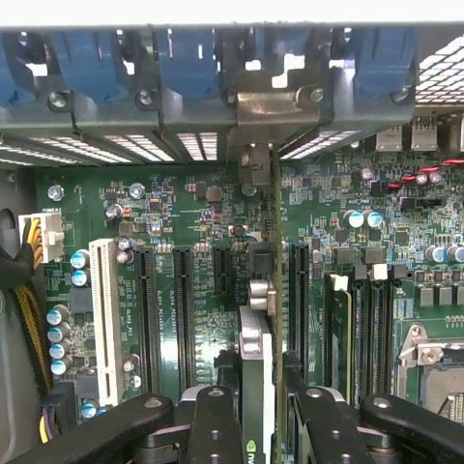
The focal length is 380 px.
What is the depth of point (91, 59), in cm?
7.6
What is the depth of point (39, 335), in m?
0.197
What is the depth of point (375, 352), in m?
0.213
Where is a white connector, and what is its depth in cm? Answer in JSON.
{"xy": [50, 224], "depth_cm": 18.5}
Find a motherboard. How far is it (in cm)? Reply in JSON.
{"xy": [412, 289], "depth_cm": 21.3}
